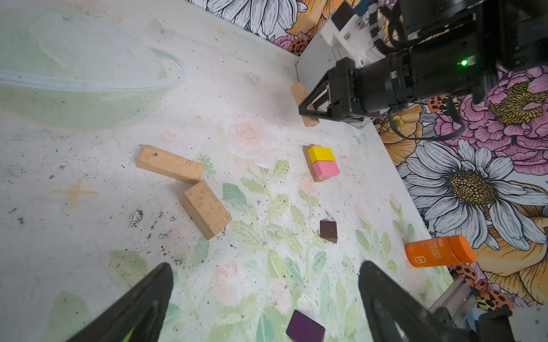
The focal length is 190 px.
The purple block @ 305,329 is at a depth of 0.242m.
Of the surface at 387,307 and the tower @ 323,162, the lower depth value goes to the surface at 387,307.
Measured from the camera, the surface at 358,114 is 0.248m away.
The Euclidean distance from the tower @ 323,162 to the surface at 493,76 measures 0.246m.
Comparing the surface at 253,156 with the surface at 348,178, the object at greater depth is the surface at 348,178.
